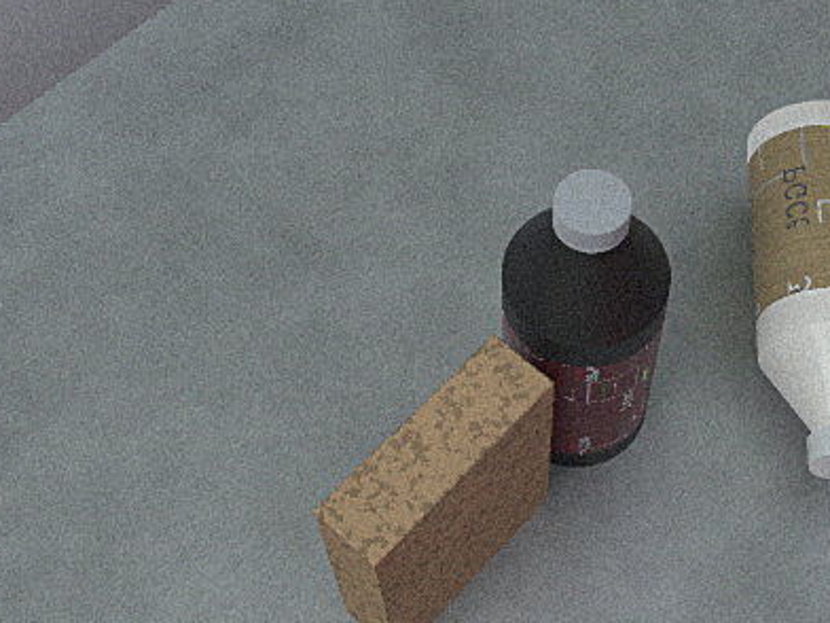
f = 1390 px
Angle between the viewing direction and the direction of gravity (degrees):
29 deg
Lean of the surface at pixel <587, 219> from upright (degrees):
90 deg
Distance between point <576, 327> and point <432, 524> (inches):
3.7 inches
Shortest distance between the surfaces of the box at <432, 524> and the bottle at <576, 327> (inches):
0.5 inches
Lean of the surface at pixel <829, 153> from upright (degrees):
88 deg
